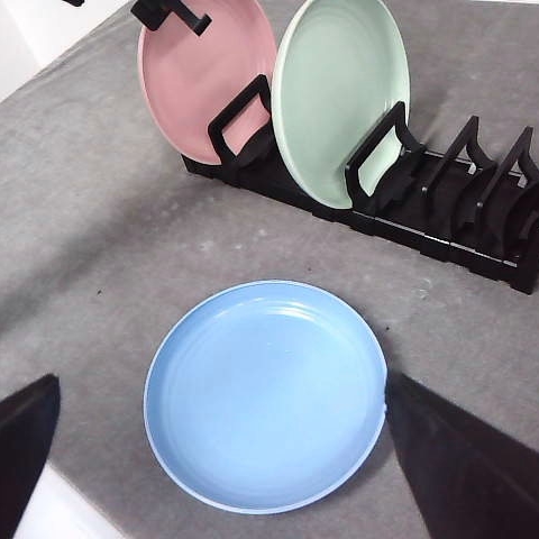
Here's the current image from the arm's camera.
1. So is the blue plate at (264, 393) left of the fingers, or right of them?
Right.
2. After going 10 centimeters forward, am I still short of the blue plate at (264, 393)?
Yes.
